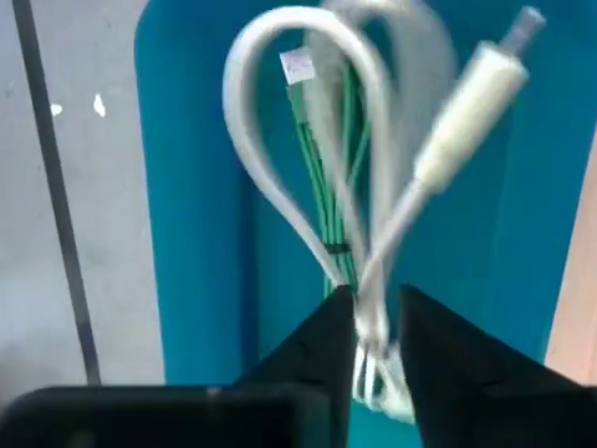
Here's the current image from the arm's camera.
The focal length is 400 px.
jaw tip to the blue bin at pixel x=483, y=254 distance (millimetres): 80
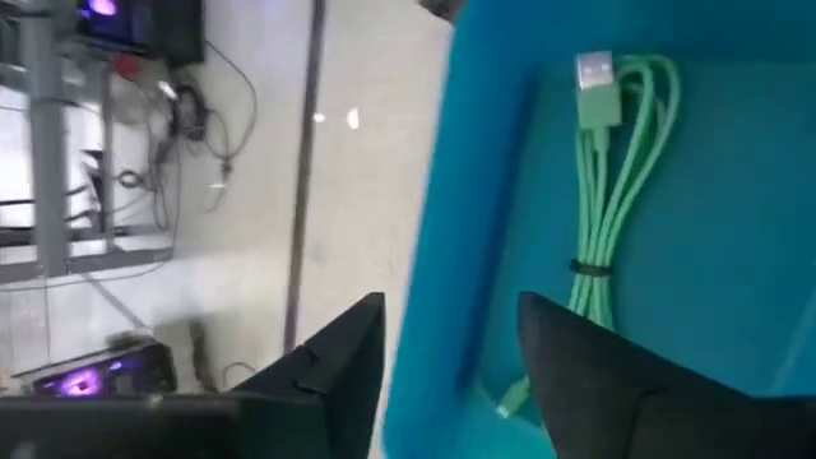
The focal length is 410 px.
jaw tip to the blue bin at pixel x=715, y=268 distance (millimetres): 106
